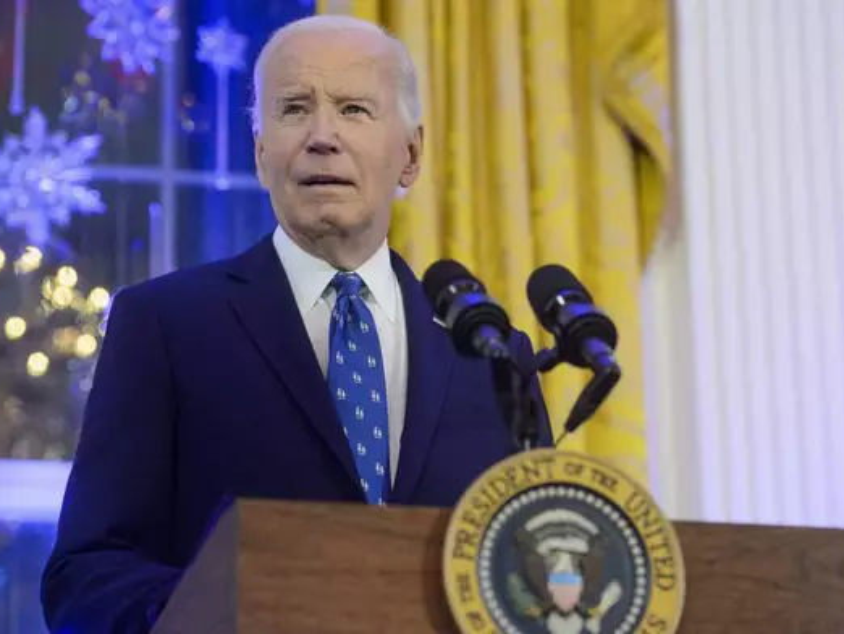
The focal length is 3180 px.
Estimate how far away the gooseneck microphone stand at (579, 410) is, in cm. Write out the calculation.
Edges: (499, 378), (619, 378)
Physical span parallel to the image plane ≈ 11.1 cm
Apparent span = 619 - 499 = 120 px
Depth = focal length × physical span / apparent span = 3180 × 11.1 / 120 = 294.1 cm
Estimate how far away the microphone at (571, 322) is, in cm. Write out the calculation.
Edges: (548, 264), (595, 366)
Physical span parallel to the image plane ≈ 10.3 cm
Apparent span = √((595 - 548)² + (366 - 264)²) = 112 px
Depth = focal length × physical span / apparent span = 3180 × 10.3 / 112 = 292.4 cm
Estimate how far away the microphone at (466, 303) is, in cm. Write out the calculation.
Edges: (437, 260), (501, 360)
Physical span parallel to the image plane ≈ 10.8 cm
Apparent span = √((501 - 437)² + (360 - 260)²) = 119 px
Depth = focal length × physical span / apparent span = 3180 × 10.8 / 119 = 288.6 cm
